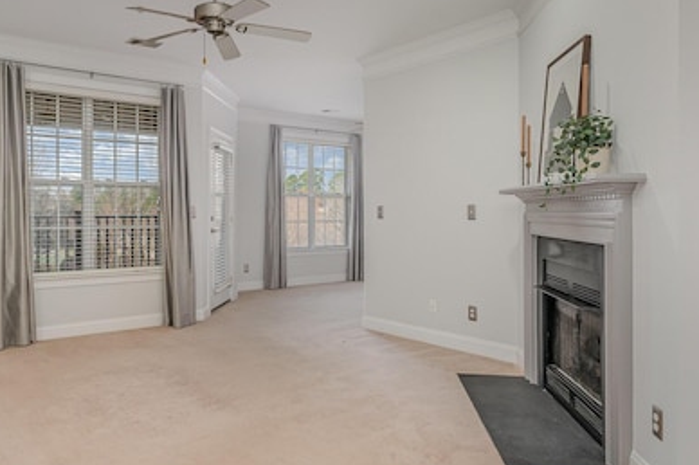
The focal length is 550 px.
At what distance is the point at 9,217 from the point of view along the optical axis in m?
4.43

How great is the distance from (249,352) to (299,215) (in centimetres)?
429

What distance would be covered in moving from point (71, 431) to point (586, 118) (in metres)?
3.12

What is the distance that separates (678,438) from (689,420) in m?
0.09

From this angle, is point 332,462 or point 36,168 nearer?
point 332,462

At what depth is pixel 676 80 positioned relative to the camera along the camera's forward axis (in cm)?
227

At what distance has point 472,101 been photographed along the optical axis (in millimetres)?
4674

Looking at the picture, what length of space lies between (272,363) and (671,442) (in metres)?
2.71

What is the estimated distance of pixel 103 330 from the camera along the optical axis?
512 centimetres

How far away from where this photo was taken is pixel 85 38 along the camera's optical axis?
4542 mm

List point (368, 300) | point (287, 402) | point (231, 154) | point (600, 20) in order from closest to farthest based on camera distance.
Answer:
point (600, 20)
point (287, 402)
point (368, 300)
point (231, 154)

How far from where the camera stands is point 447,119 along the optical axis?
4835 millimetres

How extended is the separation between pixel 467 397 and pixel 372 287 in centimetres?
197

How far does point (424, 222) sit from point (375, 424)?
2253mm

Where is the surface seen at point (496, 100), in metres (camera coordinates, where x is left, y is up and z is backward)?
(-1.15, 1.07, -4.54)

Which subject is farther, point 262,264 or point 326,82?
point 262,264

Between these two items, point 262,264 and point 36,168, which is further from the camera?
point 262,264

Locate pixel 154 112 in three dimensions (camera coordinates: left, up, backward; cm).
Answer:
(201, 123, -541)

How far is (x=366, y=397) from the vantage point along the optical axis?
11.8 ft

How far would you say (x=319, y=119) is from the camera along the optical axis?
879 cm

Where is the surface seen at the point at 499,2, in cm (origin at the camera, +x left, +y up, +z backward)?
(-109, 170, -415)

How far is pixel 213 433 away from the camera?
296cm

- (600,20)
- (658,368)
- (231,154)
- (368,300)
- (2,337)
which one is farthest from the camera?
(231,154)
